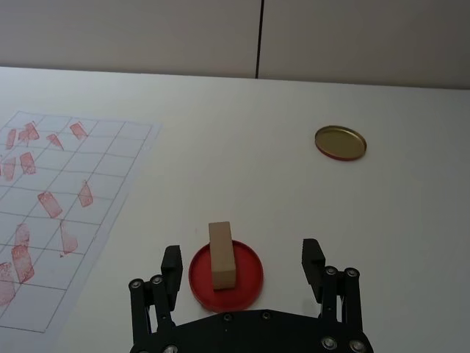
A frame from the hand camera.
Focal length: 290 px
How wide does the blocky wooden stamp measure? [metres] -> 0.018 meters wide.
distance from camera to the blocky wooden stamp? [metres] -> That's 0.227 meters.
